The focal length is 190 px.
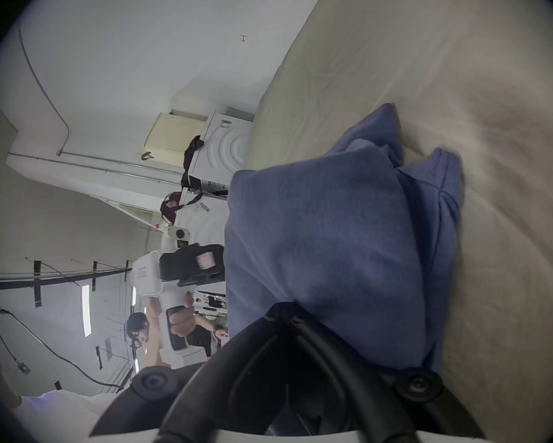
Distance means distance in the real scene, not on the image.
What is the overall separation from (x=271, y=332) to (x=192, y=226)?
1.09 m

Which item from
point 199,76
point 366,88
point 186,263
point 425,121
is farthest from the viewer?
point 199,76

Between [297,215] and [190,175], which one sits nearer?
[297,215]

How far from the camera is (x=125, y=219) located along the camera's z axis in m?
2.90

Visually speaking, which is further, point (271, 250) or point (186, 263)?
point (186, 263)

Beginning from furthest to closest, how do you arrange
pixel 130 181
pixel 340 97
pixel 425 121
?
pixel 130 181 → pixel 340 97 → pixel 425 121

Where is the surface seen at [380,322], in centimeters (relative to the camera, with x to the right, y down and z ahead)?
(4.0, 4.0, 6.1)

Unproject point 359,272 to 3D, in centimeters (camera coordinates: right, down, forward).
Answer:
(3.4, 2.1, 7.1)

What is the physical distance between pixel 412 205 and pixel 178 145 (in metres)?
1.59

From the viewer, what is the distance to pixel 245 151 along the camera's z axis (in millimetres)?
1239

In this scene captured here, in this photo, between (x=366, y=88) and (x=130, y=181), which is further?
(x=130, y=181)

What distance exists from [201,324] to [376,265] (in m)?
1.42

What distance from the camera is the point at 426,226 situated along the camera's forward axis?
0.204 feet

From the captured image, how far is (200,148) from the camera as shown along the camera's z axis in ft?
3.74

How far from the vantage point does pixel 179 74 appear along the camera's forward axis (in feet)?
3.21

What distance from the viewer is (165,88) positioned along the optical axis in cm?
110.3

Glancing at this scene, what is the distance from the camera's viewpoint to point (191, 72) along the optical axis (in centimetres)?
97.8

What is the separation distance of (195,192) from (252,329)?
115.1 centimetres

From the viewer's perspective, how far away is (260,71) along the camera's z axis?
3.182 feet

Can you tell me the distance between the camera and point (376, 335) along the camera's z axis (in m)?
0.06

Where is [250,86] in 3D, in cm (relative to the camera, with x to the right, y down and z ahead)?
(-19.4, -92.4, 110.0)

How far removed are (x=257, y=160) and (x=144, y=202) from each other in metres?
2.11

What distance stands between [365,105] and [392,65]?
1.46 inches
